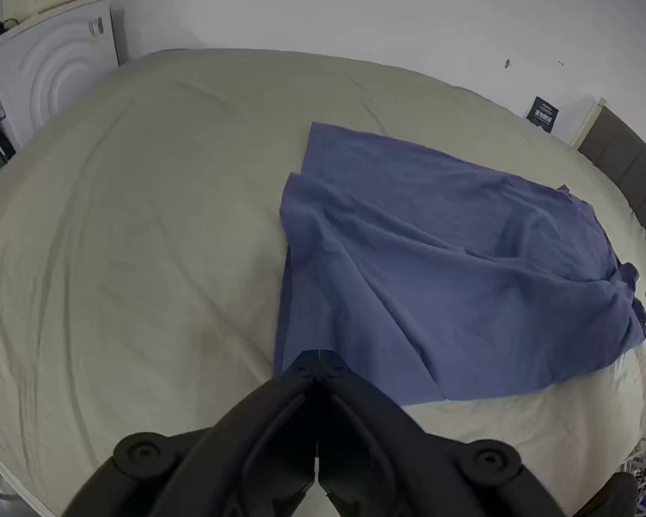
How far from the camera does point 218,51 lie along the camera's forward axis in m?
0.621

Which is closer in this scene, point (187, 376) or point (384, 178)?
point (187, 376)

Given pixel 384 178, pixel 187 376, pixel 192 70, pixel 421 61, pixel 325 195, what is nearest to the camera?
pixel 187 376

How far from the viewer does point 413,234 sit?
0.211m

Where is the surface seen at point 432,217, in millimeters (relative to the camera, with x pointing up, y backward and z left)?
(41, -239, -111)

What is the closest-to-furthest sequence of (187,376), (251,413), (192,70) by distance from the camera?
(251,413) < (187,376) < (192,70)

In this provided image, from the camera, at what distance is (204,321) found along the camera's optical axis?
0.517ft

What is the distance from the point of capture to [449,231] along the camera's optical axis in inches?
9.11

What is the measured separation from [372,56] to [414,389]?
3.289ft

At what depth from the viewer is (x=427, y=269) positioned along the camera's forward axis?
0.638 feet

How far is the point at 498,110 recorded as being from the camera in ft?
2.116

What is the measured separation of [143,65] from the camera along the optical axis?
50.7cm

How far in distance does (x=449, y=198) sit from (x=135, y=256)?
32.1 cm

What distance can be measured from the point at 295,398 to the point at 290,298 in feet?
0.328

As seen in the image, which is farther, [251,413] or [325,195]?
[325,195]

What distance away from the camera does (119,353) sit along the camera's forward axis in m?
0.132

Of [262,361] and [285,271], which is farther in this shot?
[285,271]

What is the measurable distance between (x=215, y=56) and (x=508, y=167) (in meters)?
0.839

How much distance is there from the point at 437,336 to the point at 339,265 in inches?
3.56

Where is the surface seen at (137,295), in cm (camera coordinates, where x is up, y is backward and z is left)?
(-3.0, -15.7, 14.1)

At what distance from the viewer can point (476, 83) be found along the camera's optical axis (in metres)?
0.722

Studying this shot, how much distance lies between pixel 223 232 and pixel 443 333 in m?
0.192

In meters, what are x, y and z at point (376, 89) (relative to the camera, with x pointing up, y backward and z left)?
(0.367, -0.460, -0.118)
